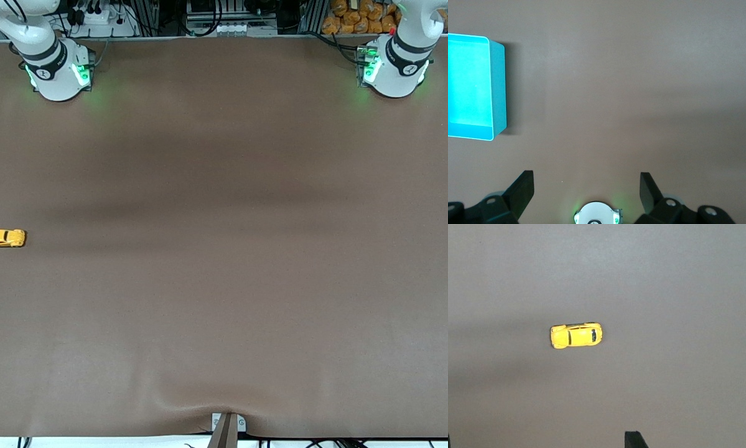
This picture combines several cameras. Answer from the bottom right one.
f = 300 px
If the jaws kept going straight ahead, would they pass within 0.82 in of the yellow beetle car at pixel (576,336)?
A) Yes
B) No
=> B
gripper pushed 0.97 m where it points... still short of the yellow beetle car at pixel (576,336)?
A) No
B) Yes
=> A
